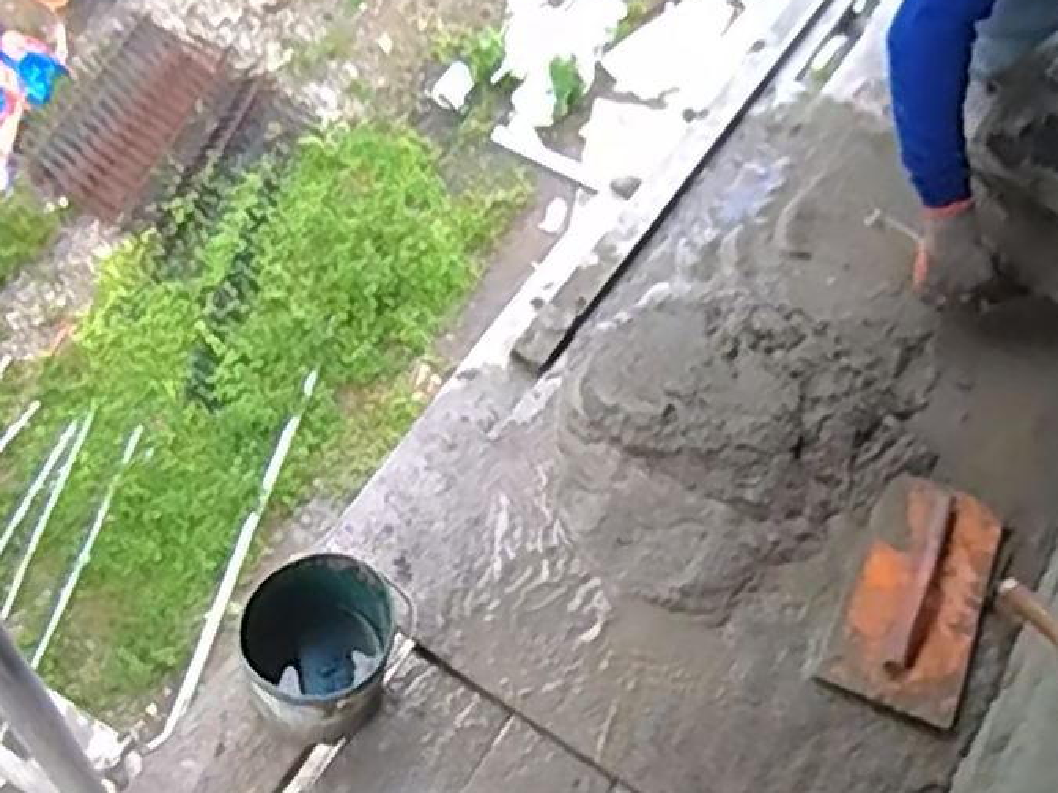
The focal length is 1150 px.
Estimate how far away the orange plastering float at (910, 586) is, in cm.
147.0
